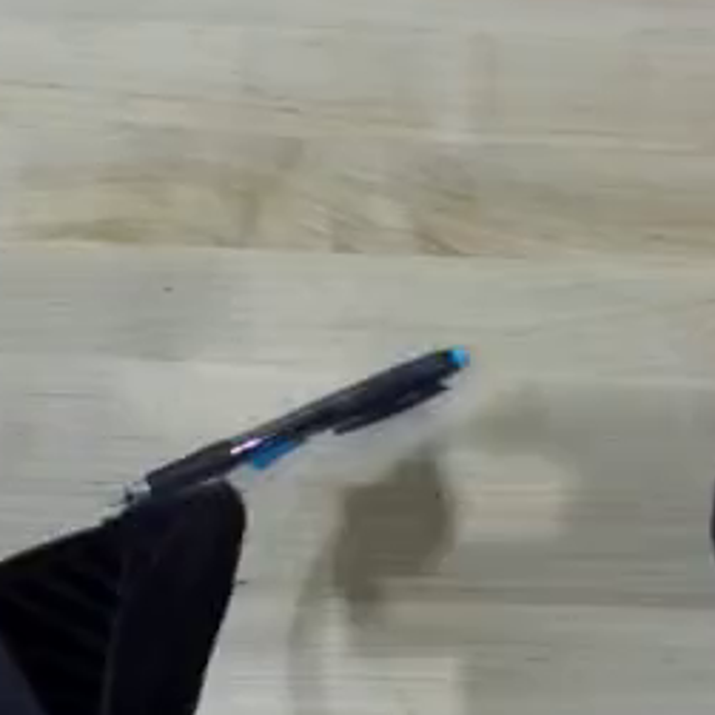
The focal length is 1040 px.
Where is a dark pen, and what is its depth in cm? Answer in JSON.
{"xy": [411, 380], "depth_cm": 40.5}
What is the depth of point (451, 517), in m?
0.41
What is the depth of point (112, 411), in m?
0.41
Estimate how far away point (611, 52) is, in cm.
42.2
